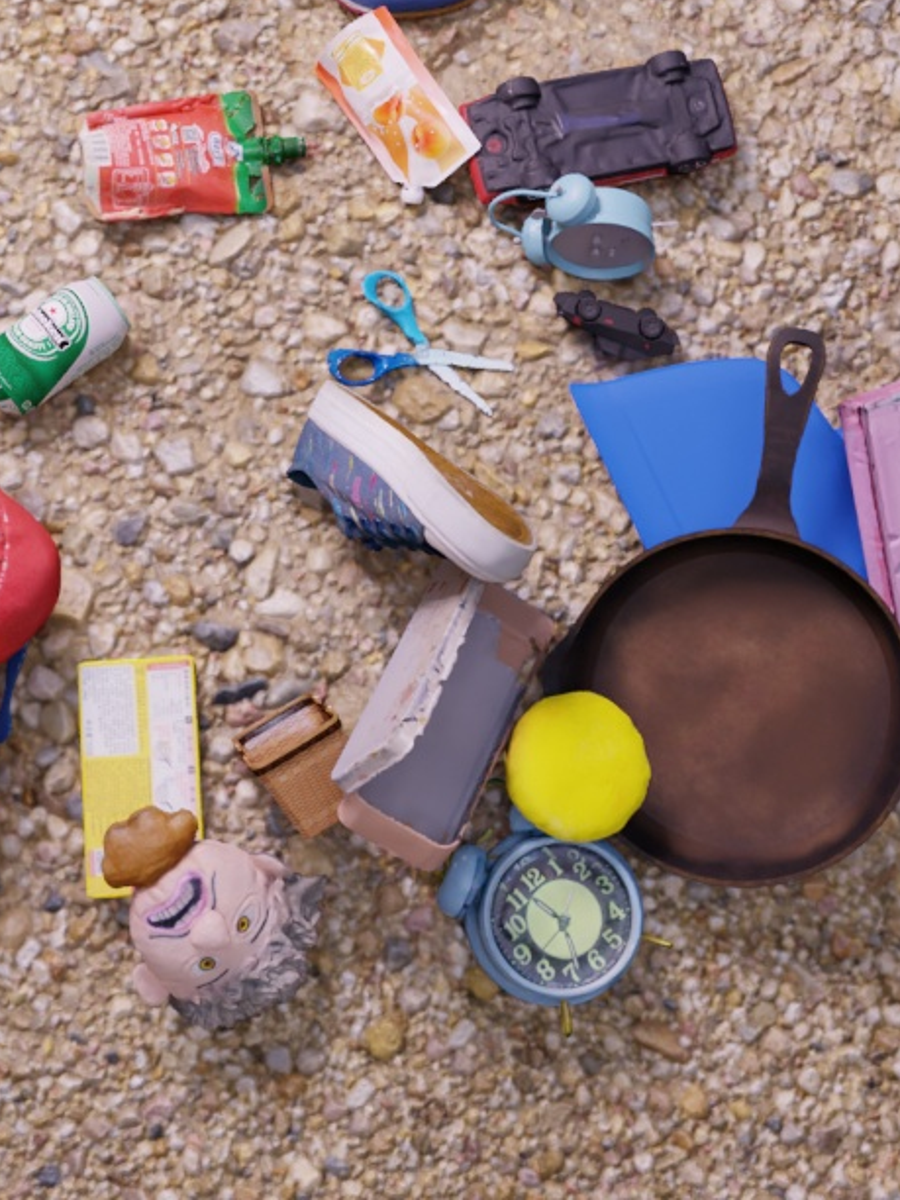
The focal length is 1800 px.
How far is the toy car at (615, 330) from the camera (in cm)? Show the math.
Edge pixels: (556, 312), (678, 345)
Real size ≈ 8.7 cm
Size in pixels = √((678 − 556)² + (345 − 312)²) = 126 px
Distance from the camera = focal length × real size ÷ size in pixels = 1800 × 8.7 ÷ 126 = 124.3 cm
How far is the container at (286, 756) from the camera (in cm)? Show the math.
Edge pixels: (261, 721), (337, 824)
Real size ≈ 8.1 cm
Size in pixels = √((337 − 261)² + (824 − 721)²) = 128 px
Distance from the camera = focal length × real size ÷ size in pixels = 1800 × 8.1 ÷ 128 = 113.9 cm
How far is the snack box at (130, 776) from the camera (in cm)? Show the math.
Edge pixels: (116, 659), (125, 897)
Real size ≈ 15.4 cm
Size in pixels = √((125 − 116)² + (897 − 659)²) = 238 px
Distance from the camera = focal length × real size ÷ size in pixels = 1800 × 15.4 ÷ 238 = 116.5 cm
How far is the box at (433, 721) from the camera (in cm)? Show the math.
Edge pixels: (501, 585), (378, 848)
Real size ≈ 18.0 cm
Size in pixels = √((501 − 378)² + (848 − 585)²) = 290 px
Distance from the camera = focal length × real size ÷ size in pixels = 1800 × 18.0 ÷ 290 = 111.7 cm
